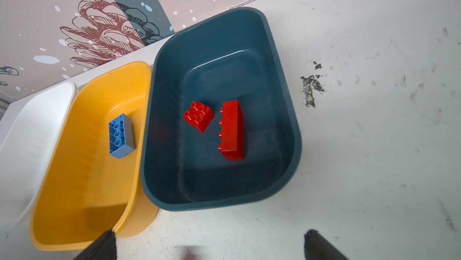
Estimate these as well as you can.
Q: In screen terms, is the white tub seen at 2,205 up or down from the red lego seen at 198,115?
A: down
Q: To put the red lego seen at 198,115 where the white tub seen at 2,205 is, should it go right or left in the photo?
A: left
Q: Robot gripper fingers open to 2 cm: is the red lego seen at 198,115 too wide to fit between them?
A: yes
